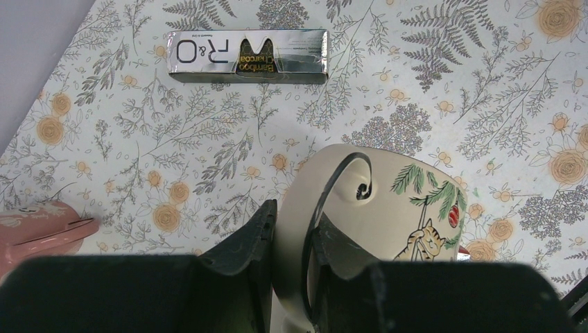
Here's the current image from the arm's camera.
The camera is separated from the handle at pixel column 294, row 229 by 113 mm.
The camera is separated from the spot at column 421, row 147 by 366 mm.
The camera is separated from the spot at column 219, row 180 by 395 mm.
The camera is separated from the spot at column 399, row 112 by 364 mm.
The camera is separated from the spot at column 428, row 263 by 34 mm.
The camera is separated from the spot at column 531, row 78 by 345 mm.
